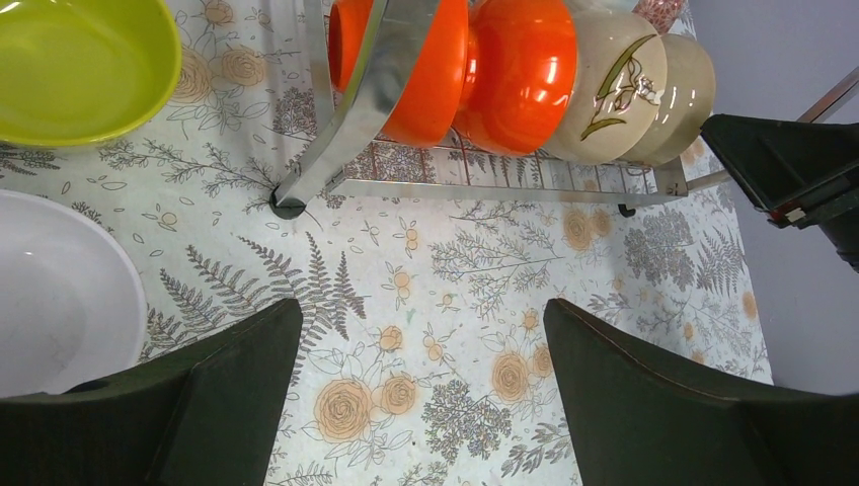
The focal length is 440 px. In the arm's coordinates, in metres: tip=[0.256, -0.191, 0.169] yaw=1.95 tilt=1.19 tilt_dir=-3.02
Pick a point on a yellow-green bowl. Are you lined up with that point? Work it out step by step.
Yellow-green bowl: pixel (90, 51)
Spot straight below the gripper: (294, 326)
Error right in the image ≈ -0.126 m
Error up in the image ≈ 0.144 m
Image right, in the arm's axes = (cos(yaw), sin(yaw)) = (cos(1.95), sin(1.95)) = (-0.370, 0.929)
Image up, in the arm's axes = (-sin(yaw), cos(yaw)) = (-0.929, -0.370)
Move = error right × image right + error up × image up = -0.126 × (-0.370, 0.929) + 0.144 × (-0.929, -0.370) = (-0.087, -0.170) m
New position = tip + move = (0.256, -0.191) + (-0.087, -0.170) = (0.169, -0.361) m
Distance to move = √((-0.087)² + (-0.170)²) = 0.191 m
Lined up (within 0.02 m)? 0.191 ≥ 0.02, so no
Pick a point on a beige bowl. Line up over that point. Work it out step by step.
Beige bowl: pixel (672, 134)
Spot straight below the gripper: (294, 326)
Error right in the image ≈ 0.253 m
Error up in the image ≈ 0.153 m
Image right, in the arm's axes = (cos(yaw), sin(yaw)) = (cos(1.95), sin(1.95)) = (-0.370, 0.929)
Image up, in the arm's axes = (-sin(yaw), cos(yaw)) = (-0.929, -0.370)
Move = error right × image right + error up × image up = 0.253 × (-0.370, 0.929) + 0.153 × (-0.929, -0.370) = (-0.236, 0.178) m
New position = tip + move = (0.256, -0.191) + (-0.236, 0.178) = (0.020, -0.013) m
Distance to move = √((-0.236)² + 0.178²) = 0.296 m
Lined up before moving (within 0.02 m)? 0.296 ≥ 0.02, so no
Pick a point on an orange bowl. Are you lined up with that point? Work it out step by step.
Orange bowl: pixel (421, 116)
Spot straight below the gripper: (294, 326)
Error right in the image ≈ 0.033 m
Error up in the image ≈ 0.109 m
Image right, in the arm's axes = (cos(yaw), sin(yaw)) = (cos(1.95), sin(1.95)) = (-0.370, 0.929)
Image up, in the arm's axes = (-sin(yaw), cos(yaw)) = (-0.929, -0.370)
Move = error right × image right + error up × image up = 0.033 × (-0.370, 0.929) + 0.109 × (-0.929, -0.370) = (-0.113, -0.010) m
New position = tip + move = (0.256, -0.191) + (-0.113, -0.010) = (0.143, -0.201) m
Distance to move = √((-0.113)² + (-0.010)²) = 0.113 m
Lined up (within 0.02 m)? 0.113 ≥ 0.02, so no
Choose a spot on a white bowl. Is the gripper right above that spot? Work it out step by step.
White bowl: pixel (73, 303)
Spot straight below the gripper: (294, 326)
Error right in the image ≈ -0.113 m
Error up in the image ≈ 0.006 m
Image right, in the arm's axes = (cos(yaw), sin(yaw)) = (cos(1.95), sin(1.95)) = (-0.370, 0.929)
Image up, in the arm's axes = (-sin(yaw), cos(yaw)) = (-0.929, -0.370)
Move = error right × image right + error up × image up = -0.113 × (-0.370, 0.929) + 0.006 × (-0.929, -0.370) = (0.036, -0.107) m
New position = tip + move = (0.256, -0.191) + (0.036, -0.107) = (0.292, -0.298) m
Distance to move = √(0.036² + (-0.107)²) = 0.113 m
Lined up (within 0.02 m)? 0.113 ≥ 0.02, so no
